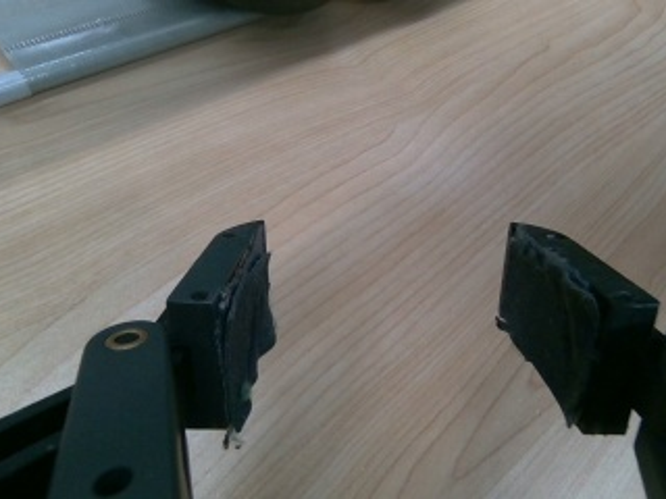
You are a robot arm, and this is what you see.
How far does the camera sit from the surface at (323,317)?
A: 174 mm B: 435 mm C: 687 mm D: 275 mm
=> A
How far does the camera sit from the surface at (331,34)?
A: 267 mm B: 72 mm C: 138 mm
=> A
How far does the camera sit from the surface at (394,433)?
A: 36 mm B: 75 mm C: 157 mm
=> C
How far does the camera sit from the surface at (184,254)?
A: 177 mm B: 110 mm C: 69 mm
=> A
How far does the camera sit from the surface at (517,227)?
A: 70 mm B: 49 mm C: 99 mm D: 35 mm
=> C
